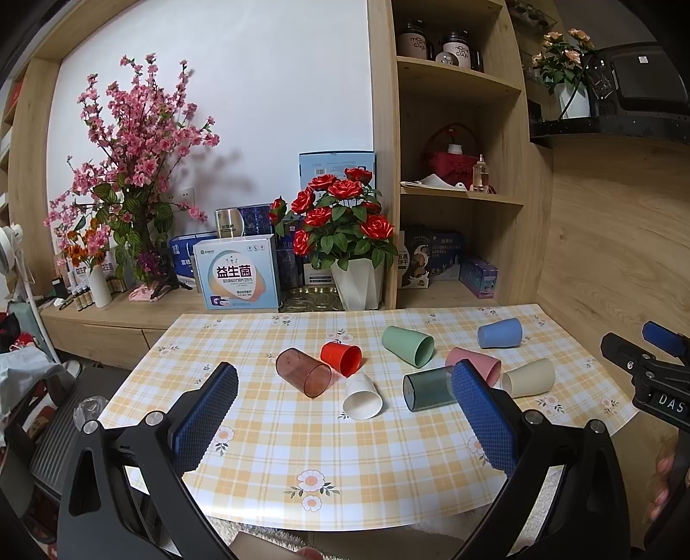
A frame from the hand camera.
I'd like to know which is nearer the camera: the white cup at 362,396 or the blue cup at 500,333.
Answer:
the white cup
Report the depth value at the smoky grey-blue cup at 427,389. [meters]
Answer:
0.401 m
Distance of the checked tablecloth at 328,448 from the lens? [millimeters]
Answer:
355 mm
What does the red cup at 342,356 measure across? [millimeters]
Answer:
56 mm
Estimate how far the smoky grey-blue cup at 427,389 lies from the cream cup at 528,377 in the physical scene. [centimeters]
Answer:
21.0 cm
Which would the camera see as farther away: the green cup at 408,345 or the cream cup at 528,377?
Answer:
the green cup
